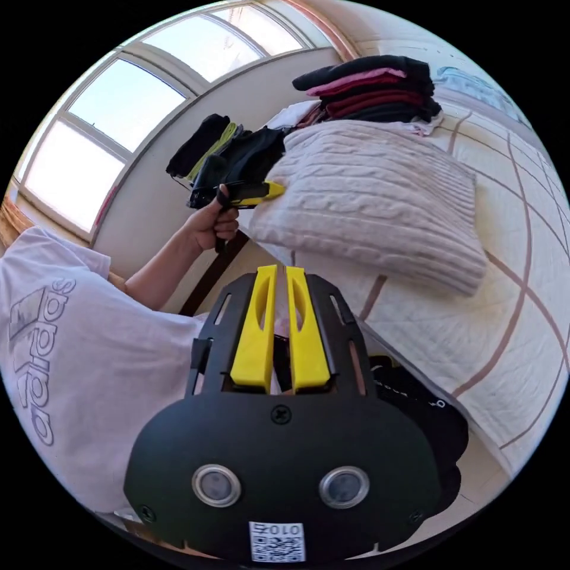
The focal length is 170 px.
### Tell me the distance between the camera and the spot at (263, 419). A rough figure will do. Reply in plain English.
Looking through the camera, the spot at (263, 419) is about 4 centimeters away.

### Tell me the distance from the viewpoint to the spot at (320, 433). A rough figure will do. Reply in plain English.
Along the camera's viewing axis, the spot at (320, 433) is 4 centimeters out.

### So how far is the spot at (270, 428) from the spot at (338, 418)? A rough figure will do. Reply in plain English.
Straight-line distance, the spot at (270, 428) to the spot at (338, 418): 2 centimeters.

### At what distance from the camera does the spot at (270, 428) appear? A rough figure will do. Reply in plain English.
From where the picture was taken, the spot at (270, 428) is about 4 centimeters away.

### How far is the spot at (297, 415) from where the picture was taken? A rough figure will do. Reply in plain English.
In camera coordinates, the spot at (297, 415) has a depth of 4 centimeters.

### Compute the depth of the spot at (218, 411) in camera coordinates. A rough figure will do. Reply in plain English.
From the look of it, the spot at (218, 411) is 4 centimeters from the camera.

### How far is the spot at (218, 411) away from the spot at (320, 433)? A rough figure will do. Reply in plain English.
The real-world distance between the spot at (218, 411) and the spot at (320, 433) is approximately 3 centimeters.

